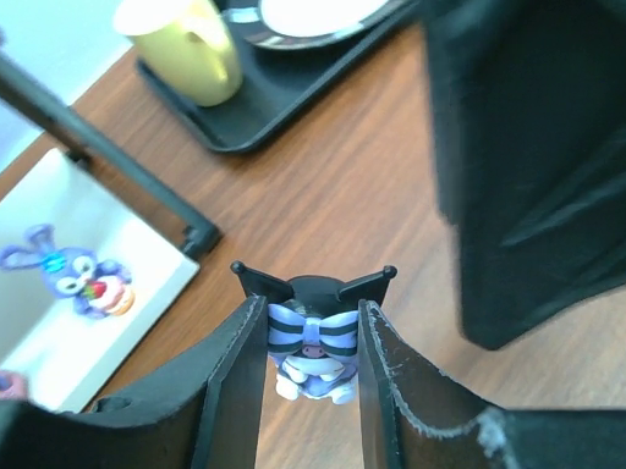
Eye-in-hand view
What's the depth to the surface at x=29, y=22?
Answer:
about 529 millimetres
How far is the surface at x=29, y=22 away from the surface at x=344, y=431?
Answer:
about 535 millimetres
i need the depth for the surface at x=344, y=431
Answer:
about 290 millimetres
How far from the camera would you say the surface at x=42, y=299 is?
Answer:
about 404 millimetres
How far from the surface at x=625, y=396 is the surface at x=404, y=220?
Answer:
about 172 millimetres
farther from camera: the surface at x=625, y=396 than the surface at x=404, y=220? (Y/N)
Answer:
N
